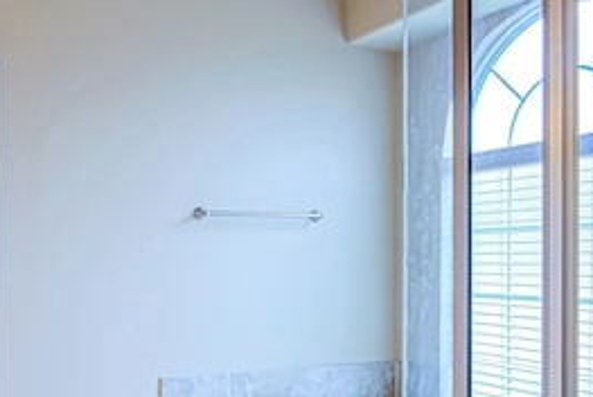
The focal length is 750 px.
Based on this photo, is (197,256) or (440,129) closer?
(440,129)

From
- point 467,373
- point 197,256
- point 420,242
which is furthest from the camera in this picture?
point 197,256

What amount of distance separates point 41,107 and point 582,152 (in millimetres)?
2120

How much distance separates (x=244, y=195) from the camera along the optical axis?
3.34 m

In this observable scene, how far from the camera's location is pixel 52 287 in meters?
2.86

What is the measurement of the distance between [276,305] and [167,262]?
563 millimetres

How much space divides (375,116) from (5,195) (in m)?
1.82

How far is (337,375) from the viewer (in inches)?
138

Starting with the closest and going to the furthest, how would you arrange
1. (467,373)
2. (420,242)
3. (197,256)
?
(467,373)
(420,242)
(197,256)

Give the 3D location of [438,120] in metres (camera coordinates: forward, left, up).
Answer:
(1.75, -0.31, 0.17)

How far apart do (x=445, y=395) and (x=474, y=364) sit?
0.15 meters

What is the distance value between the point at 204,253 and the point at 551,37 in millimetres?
2037

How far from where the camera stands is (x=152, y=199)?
3104 mm

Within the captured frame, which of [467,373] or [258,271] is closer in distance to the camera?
[467,373]

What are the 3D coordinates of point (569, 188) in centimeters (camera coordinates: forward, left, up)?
(141, -48, 1)

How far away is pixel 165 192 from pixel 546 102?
1988 millimetres

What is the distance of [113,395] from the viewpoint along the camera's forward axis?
2.95 metres

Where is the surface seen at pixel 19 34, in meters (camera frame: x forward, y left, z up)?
(2.89, 1.07, 0.62)

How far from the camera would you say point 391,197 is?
12.4 ft

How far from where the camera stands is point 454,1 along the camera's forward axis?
1.64 metres

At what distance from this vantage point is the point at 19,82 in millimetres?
2873

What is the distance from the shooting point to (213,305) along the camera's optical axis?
3213mm
